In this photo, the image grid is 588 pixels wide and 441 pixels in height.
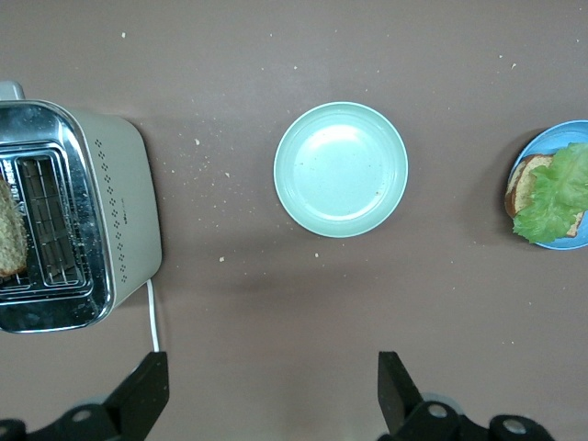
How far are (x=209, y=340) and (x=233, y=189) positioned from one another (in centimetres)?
25.8

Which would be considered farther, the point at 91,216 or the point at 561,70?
the point at 561,70

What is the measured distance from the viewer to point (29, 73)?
0.51m

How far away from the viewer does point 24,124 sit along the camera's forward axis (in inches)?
13.68

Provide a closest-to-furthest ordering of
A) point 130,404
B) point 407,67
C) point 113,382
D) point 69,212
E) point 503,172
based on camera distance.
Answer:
point 130,404
point 69,212
point 407,67
point 503,172
point 113,382

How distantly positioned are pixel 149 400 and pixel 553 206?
1.837 ft

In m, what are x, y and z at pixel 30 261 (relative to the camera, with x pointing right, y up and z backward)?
(-0.285, -0.039, -0.378)

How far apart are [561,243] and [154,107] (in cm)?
66.1

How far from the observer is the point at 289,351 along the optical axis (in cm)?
60.4

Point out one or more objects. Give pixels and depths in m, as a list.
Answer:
- blue plate (555, 244): 0.558 m
- toaster (110, 211): 0.395 m

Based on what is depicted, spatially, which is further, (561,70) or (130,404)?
(561,70)

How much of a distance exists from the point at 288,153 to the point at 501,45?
1.144 ft

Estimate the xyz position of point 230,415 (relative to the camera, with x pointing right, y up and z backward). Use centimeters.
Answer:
(-11.8, -33.8, -62.6)

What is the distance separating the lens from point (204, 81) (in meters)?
0.52

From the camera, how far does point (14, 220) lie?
0.37 meters

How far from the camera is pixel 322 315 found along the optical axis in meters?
0.59

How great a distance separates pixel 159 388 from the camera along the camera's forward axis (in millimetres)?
141

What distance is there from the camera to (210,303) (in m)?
0.58
